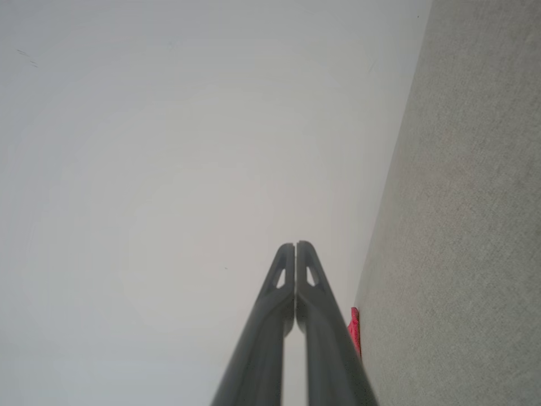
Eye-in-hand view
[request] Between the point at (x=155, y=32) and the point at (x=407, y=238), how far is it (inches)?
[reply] 21.0
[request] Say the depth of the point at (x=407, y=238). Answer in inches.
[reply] 13.1
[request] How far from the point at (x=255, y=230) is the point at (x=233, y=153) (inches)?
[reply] 8.1
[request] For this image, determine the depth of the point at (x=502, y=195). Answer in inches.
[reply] 6.8
